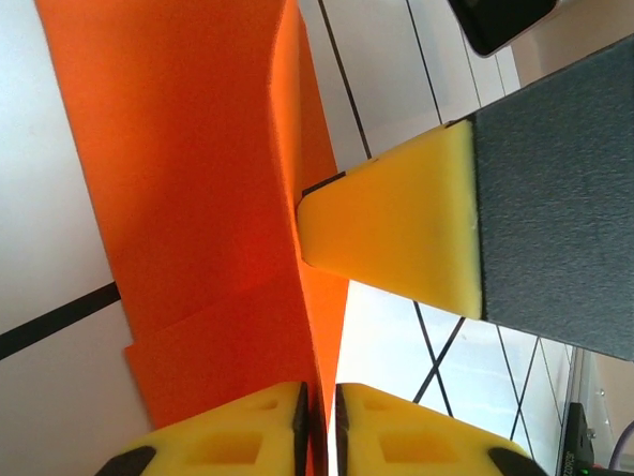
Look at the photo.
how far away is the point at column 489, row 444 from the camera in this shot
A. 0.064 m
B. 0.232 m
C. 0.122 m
A
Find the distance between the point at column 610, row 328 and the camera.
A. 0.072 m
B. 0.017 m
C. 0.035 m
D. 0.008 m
A
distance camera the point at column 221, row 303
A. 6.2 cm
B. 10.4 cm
B
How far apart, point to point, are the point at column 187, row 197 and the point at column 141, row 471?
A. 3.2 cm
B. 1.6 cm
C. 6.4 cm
C
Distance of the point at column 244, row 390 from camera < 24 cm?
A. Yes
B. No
A
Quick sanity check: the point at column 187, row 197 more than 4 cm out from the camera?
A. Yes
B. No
A
